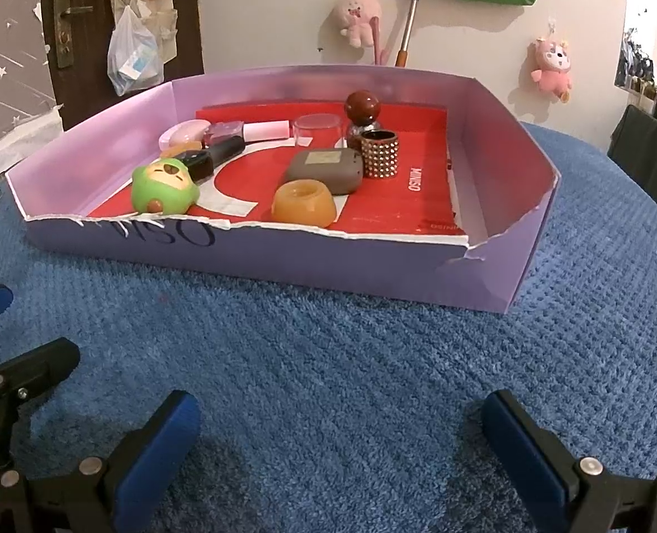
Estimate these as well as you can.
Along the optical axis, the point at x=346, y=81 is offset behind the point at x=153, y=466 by 21 centimeters.
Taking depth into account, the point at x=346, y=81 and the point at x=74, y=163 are 25 centimeters apart.
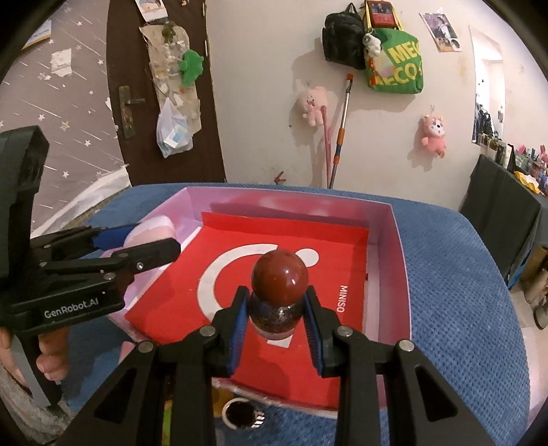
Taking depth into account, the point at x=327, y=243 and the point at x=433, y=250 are 17 centimeters apart.
